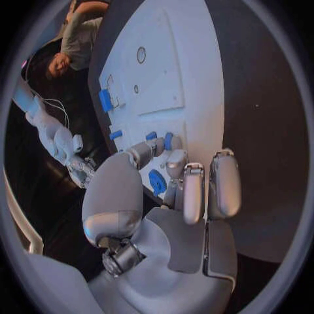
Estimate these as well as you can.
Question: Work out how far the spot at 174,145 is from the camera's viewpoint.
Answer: 12.5 cm

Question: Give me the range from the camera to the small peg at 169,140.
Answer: 13.0 cm

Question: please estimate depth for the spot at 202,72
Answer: 7.5 cm

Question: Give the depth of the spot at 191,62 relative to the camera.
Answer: 7.7 cm

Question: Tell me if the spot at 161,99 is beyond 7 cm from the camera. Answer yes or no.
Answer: yes

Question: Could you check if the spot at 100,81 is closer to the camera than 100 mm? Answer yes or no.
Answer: no

